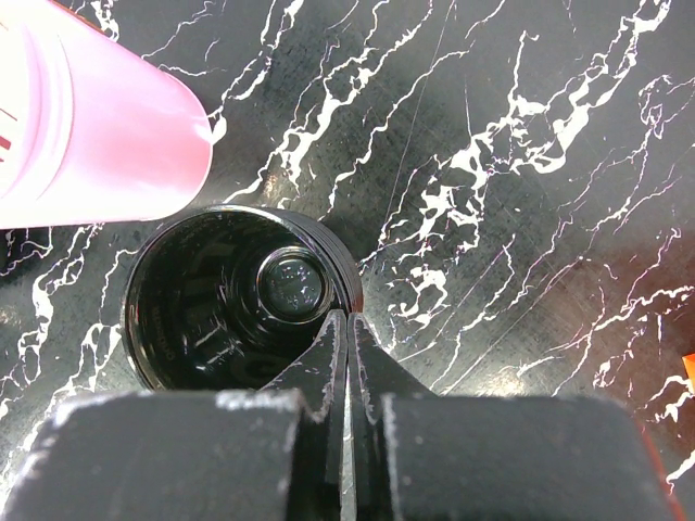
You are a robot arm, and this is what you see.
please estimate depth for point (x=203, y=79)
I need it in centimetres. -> 29.3 centimetres.
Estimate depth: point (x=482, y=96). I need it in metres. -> 0.280 metres.
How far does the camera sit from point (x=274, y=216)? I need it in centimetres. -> 16.2 centimetres.
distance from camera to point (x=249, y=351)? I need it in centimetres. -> 21.1 centimetres.
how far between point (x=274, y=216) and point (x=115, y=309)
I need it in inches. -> 8.8 inches.
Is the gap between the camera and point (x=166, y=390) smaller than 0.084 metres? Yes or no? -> No.
